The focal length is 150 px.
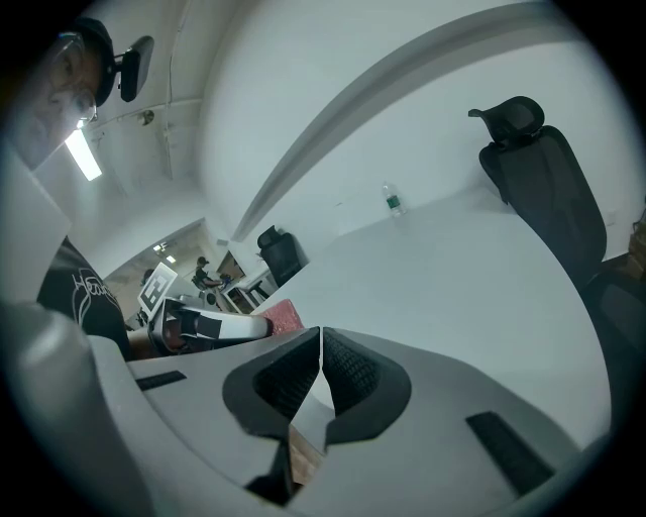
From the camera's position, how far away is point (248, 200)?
1.480 m

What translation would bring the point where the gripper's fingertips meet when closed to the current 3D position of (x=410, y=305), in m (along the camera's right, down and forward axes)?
(0.170, 0.039, 0.148)

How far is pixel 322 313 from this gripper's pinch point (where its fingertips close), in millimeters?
303

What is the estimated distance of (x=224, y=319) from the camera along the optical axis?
13.1cm

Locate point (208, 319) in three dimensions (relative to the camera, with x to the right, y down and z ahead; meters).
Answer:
(-0.116, 0.064, 0.127)

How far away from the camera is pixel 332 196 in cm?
107.5

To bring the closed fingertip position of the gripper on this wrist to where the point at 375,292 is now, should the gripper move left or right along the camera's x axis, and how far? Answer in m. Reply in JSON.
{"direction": "right", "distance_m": 0.135}

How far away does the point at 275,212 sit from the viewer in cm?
155.8

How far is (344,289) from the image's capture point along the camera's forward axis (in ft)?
1.459

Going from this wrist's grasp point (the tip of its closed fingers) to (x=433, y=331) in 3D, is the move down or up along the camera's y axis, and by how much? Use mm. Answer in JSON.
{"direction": "down", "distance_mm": 59}

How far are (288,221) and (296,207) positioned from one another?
22.7 cm

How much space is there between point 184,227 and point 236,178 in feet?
5.459

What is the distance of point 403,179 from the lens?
2.443 ft

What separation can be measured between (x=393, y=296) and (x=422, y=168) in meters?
0.747

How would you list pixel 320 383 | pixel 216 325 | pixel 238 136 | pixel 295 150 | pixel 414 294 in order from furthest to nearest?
pixel 238 136
pixel 295 150
pixel 414 294
pixel 320 383
pixel 216 325

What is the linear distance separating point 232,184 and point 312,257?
4.141 feet

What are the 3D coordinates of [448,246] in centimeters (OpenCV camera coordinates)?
(32.3, -2.4, 32.7)

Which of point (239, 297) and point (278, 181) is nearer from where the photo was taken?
point (278, 181)

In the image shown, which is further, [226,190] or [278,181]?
[226,190]

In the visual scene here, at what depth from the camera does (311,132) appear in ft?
2.640

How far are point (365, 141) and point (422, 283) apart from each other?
84.6 cm

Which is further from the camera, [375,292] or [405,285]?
[375,292]

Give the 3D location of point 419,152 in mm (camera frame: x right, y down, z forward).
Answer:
(495, -530, 618)

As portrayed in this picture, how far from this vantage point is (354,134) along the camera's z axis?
748mm

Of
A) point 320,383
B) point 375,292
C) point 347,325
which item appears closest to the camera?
point 320,383

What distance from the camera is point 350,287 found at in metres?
0.437

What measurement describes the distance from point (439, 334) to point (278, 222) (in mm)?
1663
